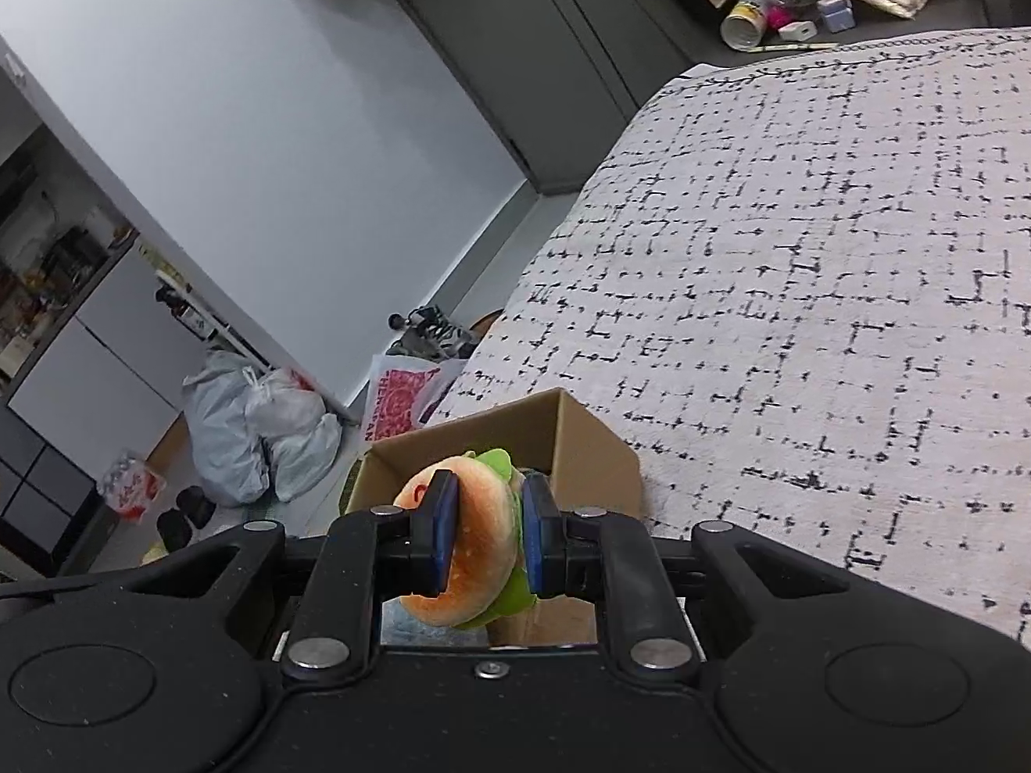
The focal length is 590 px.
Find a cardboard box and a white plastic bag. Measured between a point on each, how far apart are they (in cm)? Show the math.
Cardboard box: at (567, 444), depth ≈ 26.3 cm
White plastic bag: at (281, 409), depth ≈ 134.3 cm
Difference in the image plane ≈ 55.3 cm
Depth difference = 134.3 − 26.3 = 108.0 cm
Straight-line distance = √(difference in the image plane² + depth difference²) = √(55.3² + 108.0²) = 121.3 cm
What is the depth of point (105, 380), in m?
1.972
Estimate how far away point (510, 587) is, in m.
0.131
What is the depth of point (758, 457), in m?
0.292
